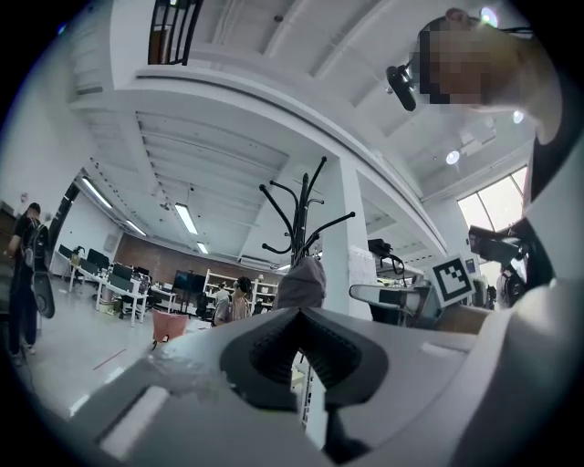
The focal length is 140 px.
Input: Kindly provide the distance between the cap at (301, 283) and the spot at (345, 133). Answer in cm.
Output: roughly 153.2 centimeters
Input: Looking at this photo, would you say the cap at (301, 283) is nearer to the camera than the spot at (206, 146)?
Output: yep
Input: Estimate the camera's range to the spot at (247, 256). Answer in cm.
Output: roughly 421.0 centimeters
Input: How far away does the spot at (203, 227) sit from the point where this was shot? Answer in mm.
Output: roughly 3002 millimeters
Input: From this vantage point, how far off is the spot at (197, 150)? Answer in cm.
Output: roughly 127.0 centimeters
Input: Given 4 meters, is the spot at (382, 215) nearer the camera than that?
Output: yep
